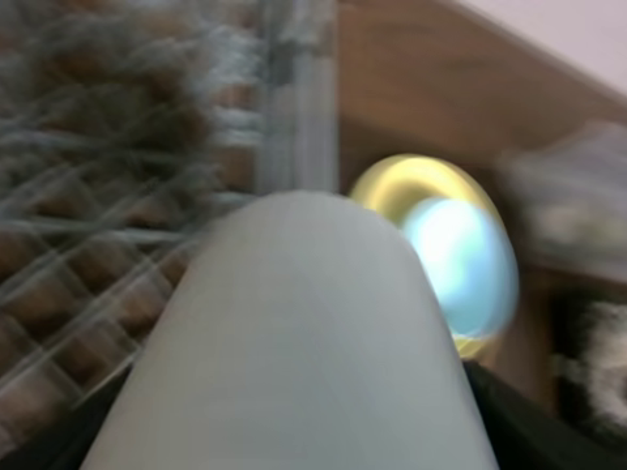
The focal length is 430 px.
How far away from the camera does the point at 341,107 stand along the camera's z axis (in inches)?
15.92

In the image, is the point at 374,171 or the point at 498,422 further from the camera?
the point at 374,171

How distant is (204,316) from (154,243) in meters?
0.221

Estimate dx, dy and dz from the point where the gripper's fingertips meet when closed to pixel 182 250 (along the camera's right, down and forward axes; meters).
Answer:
(-0.085, -0.024, 0.193)

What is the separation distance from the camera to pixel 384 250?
94 mm

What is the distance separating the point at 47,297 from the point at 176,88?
168 mm

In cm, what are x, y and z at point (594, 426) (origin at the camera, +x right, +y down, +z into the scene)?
(32.6, 22.2, 50.1)

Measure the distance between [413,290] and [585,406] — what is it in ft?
1.754

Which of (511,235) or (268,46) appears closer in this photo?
(268,46)

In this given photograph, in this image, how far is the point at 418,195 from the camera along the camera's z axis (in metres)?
0.412

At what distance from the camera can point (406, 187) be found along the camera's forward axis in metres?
0.406

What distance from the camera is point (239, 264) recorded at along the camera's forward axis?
84mm

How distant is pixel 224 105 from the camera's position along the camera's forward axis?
32.5 centimetres

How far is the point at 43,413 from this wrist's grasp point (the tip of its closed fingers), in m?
0.210

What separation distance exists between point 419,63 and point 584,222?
268 millimetres

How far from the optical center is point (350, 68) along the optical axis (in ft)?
1.386

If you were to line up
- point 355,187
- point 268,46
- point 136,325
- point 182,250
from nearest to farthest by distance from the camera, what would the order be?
point 136,325 < point 182,250 < point 268,46 < point 355,187

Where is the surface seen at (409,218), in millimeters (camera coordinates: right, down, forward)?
(86, -15, 388)

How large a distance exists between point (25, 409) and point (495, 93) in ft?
1.893

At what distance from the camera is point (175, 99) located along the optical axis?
305mm

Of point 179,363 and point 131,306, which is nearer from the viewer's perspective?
point 179,363

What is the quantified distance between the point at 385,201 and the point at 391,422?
13.45 inches

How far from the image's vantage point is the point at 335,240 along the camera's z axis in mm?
89

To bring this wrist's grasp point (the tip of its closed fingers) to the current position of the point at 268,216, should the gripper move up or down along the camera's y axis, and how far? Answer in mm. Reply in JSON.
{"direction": "up", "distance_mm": 38}

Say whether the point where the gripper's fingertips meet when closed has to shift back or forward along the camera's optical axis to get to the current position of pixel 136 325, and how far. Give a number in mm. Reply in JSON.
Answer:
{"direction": "forward", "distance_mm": 171}

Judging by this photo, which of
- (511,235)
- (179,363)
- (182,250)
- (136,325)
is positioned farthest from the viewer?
(511,235)

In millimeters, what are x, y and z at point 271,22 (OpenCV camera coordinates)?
(-34, -169, 335)
